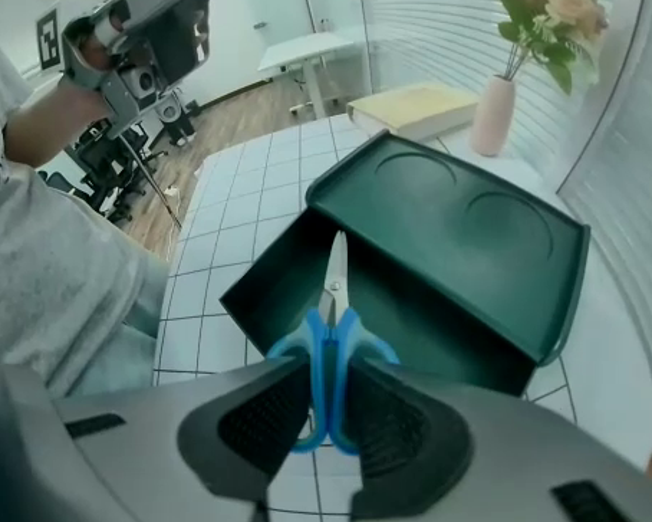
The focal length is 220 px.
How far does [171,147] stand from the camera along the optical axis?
96.22 inches

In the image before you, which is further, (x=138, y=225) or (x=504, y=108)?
(x=138, y=225)

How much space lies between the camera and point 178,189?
1792 mm

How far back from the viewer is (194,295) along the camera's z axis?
273 mm

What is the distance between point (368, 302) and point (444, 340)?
0.275ft

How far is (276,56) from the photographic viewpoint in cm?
114.5

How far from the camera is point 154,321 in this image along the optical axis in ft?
0.911

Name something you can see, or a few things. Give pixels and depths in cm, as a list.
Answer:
- open dark green box (476, 240): 15.6 cm

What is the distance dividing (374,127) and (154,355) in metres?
0.505

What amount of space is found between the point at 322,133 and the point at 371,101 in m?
0.117

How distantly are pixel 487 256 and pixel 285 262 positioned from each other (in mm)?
195

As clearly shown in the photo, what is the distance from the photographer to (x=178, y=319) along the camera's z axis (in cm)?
25.9

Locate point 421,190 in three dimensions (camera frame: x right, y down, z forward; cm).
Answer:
(9.2, -6.7, 19.1)

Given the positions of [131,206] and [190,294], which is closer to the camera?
[190,294]

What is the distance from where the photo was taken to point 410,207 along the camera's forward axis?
0.185m

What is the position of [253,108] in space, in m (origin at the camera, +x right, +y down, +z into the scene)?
(-0.997, -2.049, 2.477)

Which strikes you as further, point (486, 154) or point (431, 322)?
point (486, 154)

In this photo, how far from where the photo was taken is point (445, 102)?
31.0 centimetres
